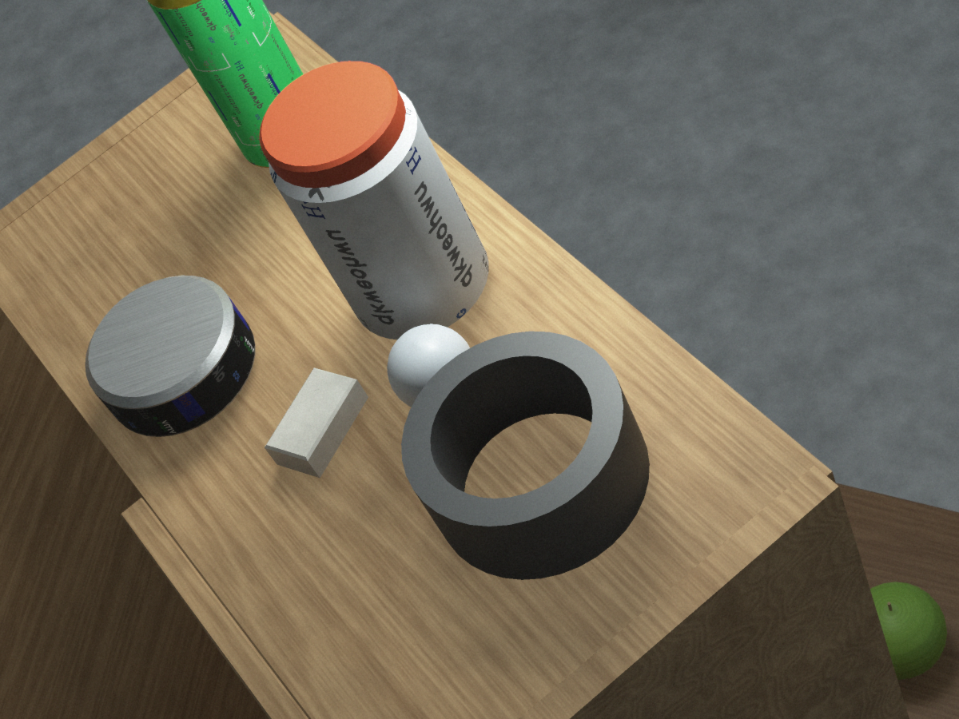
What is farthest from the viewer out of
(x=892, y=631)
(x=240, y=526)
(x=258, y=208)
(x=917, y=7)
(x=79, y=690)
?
(x=917, y=7)

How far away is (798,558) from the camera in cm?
77.9

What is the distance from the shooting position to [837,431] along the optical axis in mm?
2610

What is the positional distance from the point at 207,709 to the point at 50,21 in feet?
9.417

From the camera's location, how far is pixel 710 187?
2.973 metres

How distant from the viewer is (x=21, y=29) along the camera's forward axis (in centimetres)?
389.5

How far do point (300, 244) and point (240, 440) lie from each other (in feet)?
0.419

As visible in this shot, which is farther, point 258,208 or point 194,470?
point 258,208

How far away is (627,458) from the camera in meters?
0.770

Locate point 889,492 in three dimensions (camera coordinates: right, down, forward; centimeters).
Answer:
(59.2, 19.2, 252.2)

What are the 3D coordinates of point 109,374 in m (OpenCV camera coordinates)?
(-0.190, 0.008, 0.899)

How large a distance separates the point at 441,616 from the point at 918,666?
2.169 ft

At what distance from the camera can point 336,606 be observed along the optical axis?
812 millimetres

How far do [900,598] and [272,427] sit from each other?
2.106ft

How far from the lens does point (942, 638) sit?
1.342m

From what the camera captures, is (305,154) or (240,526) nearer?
(305,154)

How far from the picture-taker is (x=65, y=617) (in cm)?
113.6
